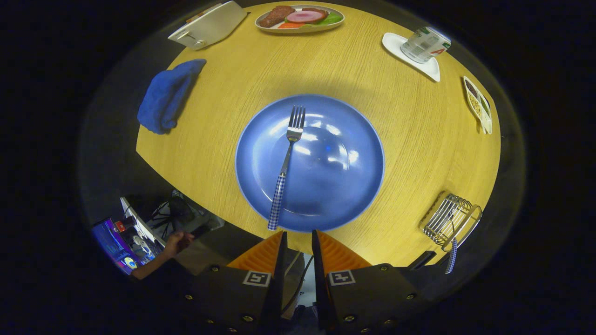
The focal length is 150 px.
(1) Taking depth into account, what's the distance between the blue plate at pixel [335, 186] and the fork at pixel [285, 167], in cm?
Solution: 7.6
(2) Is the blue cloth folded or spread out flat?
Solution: The blue cloth is folded up.
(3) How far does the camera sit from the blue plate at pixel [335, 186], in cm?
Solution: 20.7
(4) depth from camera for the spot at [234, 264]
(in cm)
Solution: 7.3
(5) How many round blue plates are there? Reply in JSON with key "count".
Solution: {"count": 1}
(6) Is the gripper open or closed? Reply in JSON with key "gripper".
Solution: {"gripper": "open"}
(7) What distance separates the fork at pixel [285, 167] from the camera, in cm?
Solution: 20.2
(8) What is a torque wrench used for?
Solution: A torque wrench is used to tighten bolts or nuts to a specific torque.
